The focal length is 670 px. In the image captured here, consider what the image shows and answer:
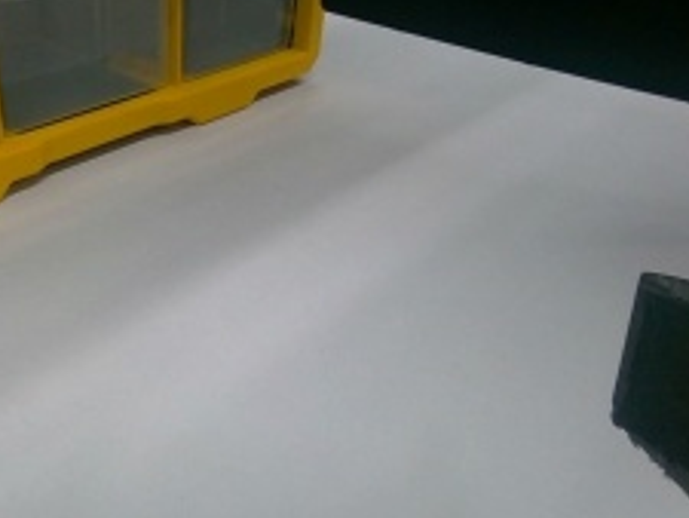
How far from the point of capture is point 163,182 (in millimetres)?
343

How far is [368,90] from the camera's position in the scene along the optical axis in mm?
495

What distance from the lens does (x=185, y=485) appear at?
196 mm

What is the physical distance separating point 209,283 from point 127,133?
0.443ft

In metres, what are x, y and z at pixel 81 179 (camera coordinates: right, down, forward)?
(-0.139, -0.042, 0.334)

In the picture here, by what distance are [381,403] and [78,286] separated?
131mm

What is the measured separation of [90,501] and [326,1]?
1.880 feet

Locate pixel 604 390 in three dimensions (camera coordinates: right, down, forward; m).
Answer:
(0.095, 0.049, 0.266)

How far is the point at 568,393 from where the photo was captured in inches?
10.24

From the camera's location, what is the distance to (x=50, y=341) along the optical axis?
23.4 cm

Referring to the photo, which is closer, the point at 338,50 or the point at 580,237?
the point at 580,237

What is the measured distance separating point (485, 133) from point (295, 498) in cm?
31.3

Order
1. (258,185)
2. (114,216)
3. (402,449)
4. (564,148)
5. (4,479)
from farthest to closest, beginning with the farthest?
(564,148)
(258,185)
(114,216)
(402,449)
(4,479)

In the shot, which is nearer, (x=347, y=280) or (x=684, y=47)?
(x=347, y=280)

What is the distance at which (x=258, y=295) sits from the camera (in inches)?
10.95

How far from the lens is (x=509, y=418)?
24.5cm

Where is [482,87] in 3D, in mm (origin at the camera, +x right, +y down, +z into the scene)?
(102, -130, 527)

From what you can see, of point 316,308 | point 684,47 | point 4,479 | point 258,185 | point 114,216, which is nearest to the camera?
point 4,479

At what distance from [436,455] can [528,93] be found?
0.374m

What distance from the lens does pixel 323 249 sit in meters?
0.313

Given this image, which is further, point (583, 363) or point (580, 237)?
point (580, 237)

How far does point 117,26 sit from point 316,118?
14.7 centimetres

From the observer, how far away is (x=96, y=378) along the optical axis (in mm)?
224
